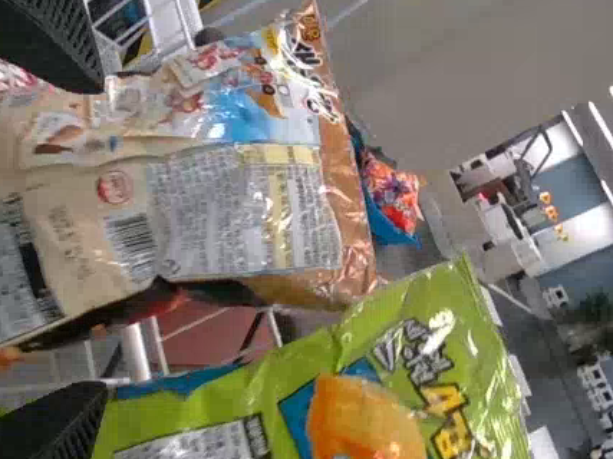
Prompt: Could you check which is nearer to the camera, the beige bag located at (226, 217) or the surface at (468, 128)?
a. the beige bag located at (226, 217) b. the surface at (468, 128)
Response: a.

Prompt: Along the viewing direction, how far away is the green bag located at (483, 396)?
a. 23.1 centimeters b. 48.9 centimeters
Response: a.

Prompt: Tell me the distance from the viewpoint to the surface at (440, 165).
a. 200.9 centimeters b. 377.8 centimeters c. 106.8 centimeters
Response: a.

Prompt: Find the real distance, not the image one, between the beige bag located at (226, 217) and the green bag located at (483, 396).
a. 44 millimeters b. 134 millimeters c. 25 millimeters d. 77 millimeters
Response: b.

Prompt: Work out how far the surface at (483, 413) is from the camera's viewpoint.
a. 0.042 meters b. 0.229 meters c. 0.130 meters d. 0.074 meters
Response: b.

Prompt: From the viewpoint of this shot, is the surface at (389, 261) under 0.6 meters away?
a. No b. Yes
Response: a.

